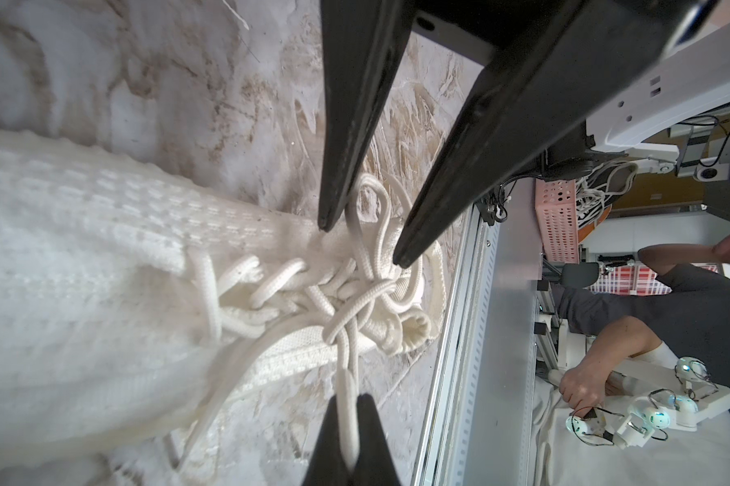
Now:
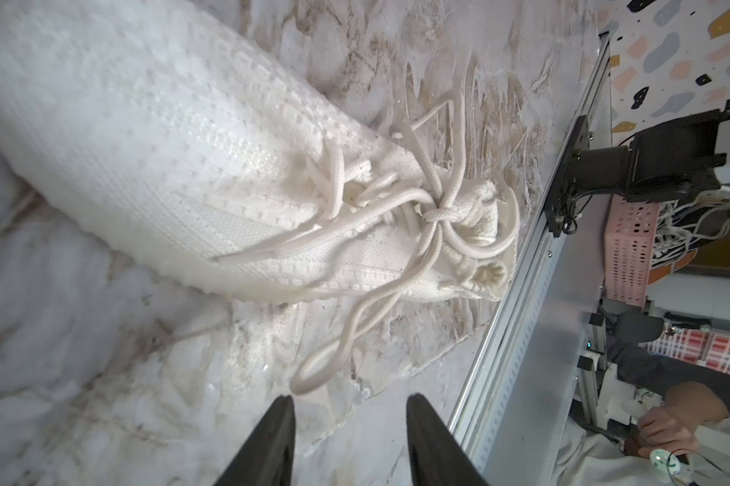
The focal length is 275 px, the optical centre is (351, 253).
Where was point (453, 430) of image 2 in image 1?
[425, 449]
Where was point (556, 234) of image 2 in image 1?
[490, 223]
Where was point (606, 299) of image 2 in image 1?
[548, 261]
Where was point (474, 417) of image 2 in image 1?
[444, 427]
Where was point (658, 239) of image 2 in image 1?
[579, 202]
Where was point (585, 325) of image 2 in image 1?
[534, 292]
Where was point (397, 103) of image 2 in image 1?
[291, 146]
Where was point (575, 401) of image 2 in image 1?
[539, 362]
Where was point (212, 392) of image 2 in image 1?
out of view
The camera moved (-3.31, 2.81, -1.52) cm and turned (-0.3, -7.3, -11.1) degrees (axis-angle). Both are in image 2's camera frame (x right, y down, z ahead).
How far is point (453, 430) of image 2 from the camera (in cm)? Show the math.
Same point in image 1: (425, 449)
Lens distortion: small, but non-square pixels can throw off triangulation
Depth ≈ 28.2 cm
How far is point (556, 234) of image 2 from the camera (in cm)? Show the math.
Same point in image 1: (490, 223)
Lens distortion: small
With the camera's turn undone = (490, 223) rotated by (0.3, 7.3, 11.1) degrees = (541, 252)
Parallax in y = 252 − 234 = 18 px
Pixels from centre = 252 − 253 = -1 px
Depth = (focal length × move down − pixels from centre × move ahead) ÷ parallax = (275 × 2.81 − (-1) × (-1.52)) ÷ 18 = (772.75 − 1.52) ÷ 18 = 771.23 ÷ 18 = 42.8 cm
